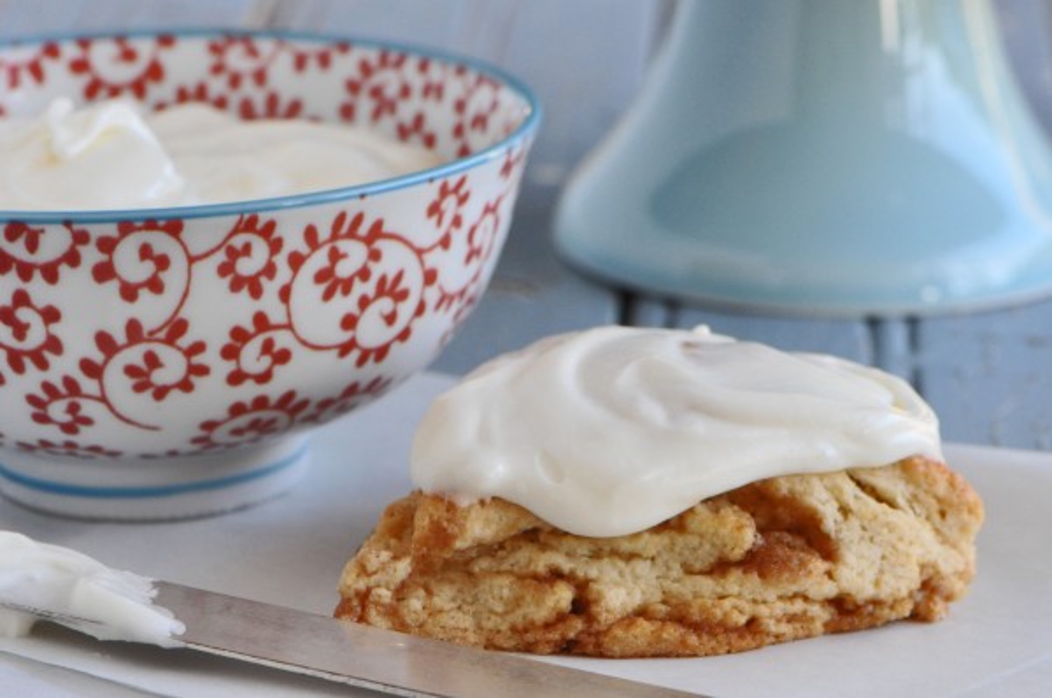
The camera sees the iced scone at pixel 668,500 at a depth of 15 inches.
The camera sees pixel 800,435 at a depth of 15 inches.
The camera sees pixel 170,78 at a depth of 20 inches.
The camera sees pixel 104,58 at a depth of 20 inches.
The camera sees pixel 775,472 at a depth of 15 inches.
